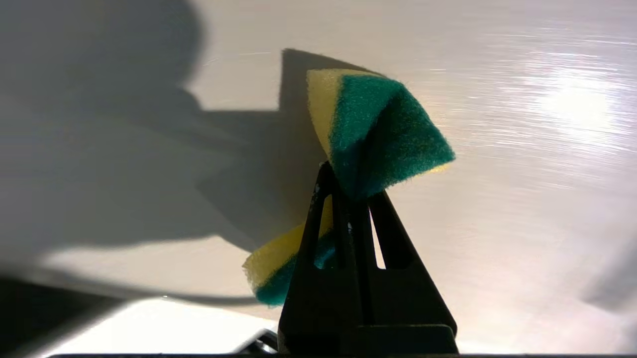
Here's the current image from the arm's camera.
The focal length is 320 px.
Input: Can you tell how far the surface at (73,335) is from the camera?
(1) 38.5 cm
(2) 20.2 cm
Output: 2
